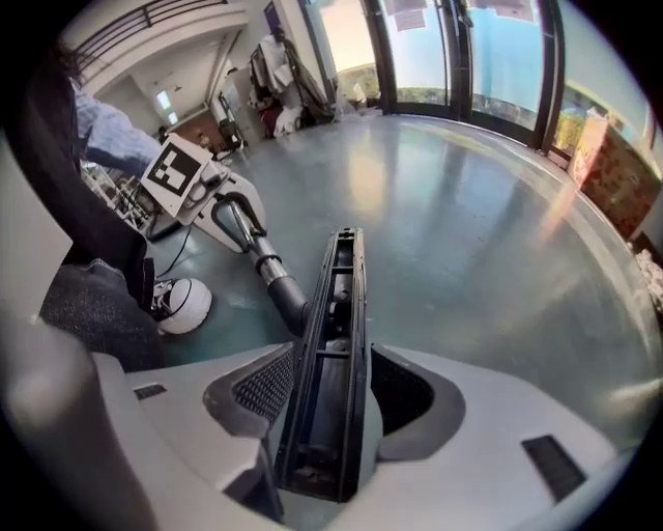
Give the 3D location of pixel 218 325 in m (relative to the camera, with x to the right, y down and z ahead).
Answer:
(-0.181, 0.092, 0.217)

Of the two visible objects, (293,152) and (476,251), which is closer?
(476,251)

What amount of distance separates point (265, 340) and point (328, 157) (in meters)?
0.670

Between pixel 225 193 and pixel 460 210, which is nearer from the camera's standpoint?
pixel 225 193

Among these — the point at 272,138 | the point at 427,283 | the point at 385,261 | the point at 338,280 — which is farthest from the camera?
the point at 272,138

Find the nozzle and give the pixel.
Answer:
[329,384]

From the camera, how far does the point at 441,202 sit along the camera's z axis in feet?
0.900

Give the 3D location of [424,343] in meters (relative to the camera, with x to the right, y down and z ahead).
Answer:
(0.105, 0.084, 0.151)

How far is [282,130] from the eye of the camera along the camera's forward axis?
1.627m

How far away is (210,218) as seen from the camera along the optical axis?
7.89 inches

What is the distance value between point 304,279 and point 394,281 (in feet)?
0.424

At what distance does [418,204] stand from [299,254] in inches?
9.97

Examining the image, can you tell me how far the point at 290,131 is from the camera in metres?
1.642

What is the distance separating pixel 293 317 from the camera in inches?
5.88

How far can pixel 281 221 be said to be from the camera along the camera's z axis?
343 millimetres

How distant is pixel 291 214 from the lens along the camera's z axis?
0.351 meters

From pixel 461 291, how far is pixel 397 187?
0.277 metres

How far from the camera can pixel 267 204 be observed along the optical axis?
0.412 metres
